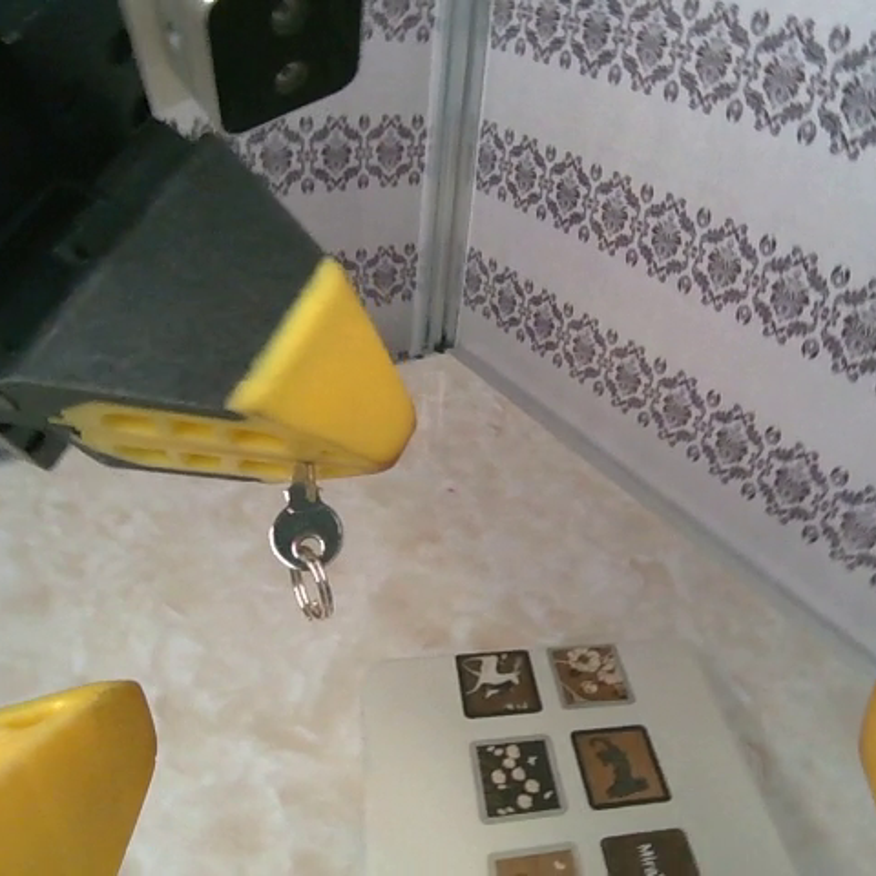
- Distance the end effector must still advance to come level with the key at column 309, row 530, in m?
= 0.053
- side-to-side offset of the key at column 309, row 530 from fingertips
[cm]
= left: 4.0
